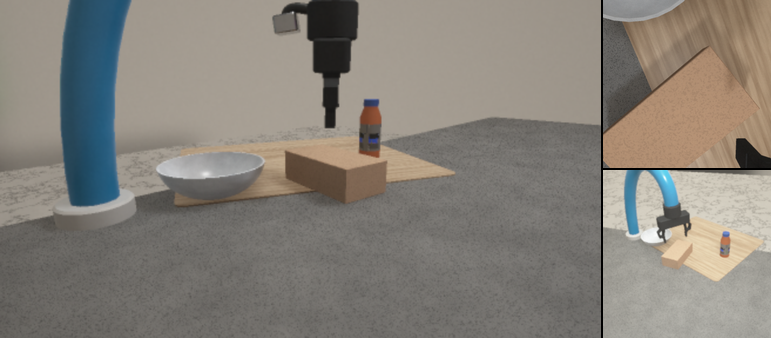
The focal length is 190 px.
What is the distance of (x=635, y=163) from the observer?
0.179 meters

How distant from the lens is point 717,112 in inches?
6.98

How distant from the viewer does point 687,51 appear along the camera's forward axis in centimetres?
21.6

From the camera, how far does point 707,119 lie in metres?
0.178

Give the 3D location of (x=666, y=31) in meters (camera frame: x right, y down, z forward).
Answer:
(-0.023, -0.060, 0.212)

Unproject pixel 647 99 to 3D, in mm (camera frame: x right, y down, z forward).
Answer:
(-36, 14, 172)

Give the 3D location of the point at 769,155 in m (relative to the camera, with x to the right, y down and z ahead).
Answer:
(0.104, 0.090, 0.238)

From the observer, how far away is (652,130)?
176mm

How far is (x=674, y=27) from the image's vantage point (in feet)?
0.696

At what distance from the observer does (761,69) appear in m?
0.224

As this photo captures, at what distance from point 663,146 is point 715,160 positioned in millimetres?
88

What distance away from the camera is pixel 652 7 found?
0.627 ft

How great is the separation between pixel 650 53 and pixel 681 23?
4.9 cm

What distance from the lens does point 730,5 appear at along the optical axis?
0.213m

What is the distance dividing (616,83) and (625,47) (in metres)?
0.043
